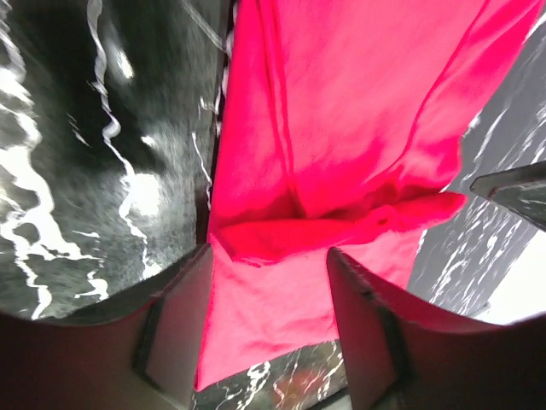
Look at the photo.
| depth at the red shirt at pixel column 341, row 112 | 7.5 inches |
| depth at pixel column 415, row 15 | 7.2 inches |
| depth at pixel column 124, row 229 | 6.7 inches |
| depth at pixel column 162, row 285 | 3.7 inches |
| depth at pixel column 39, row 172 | 5.3 inches |
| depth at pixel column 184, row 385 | 4.0 inches |
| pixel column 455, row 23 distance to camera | 7.8 inches |
